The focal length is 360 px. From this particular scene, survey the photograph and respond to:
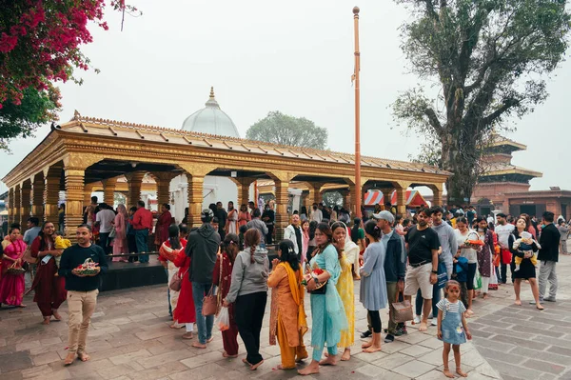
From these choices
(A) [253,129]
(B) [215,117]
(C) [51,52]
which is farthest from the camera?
(A) [253,129]

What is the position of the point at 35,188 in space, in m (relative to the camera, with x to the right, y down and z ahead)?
(-8.97, -0.07, 12.98)

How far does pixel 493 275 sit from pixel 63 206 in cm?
1357

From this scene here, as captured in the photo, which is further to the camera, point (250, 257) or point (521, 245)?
point (521, 245)

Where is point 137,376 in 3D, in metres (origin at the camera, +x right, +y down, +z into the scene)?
(-1.61, 2.03, 3.94)

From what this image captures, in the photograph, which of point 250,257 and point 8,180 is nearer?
point 250,257

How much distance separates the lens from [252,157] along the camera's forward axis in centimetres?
1152

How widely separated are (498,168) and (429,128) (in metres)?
17.6

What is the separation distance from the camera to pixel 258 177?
1581 cm

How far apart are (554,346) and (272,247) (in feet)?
27.9

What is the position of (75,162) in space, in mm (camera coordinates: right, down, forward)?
(-4821, -634, 8312)

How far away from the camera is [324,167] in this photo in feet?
44.6

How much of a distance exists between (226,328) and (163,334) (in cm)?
167

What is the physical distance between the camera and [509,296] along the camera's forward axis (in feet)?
25.4

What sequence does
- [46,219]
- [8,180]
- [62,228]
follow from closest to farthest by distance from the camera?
[46,219], [62,228], [8,180]

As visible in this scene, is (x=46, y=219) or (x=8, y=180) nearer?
(x=46, y=219)

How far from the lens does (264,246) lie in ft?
15.9

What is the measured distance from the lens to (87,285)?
4434mm

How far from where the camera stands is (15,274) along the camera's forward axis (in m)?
6.84

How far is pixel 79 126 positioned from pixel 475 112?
19040mm

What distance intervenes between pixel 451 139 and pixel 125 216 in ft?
55.6

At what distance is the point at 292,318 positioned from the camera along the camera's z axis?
3.94 meters

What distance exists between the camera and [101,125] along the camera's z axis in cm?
931
